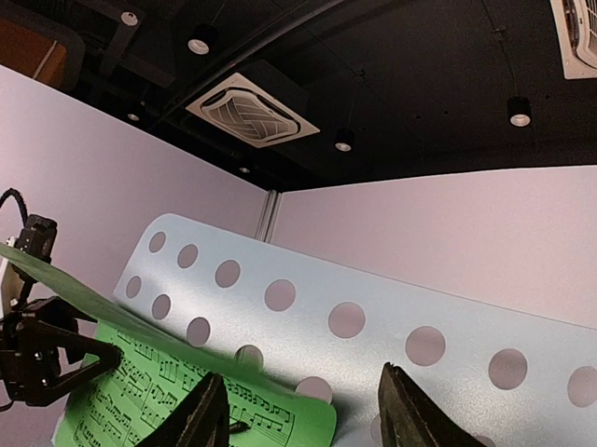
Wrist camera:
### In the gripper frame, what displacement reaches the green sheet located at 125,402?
Left 119 mm; down 96 mm; forward 39 mm.

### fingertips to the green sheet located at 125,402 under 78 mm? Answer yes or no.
No.

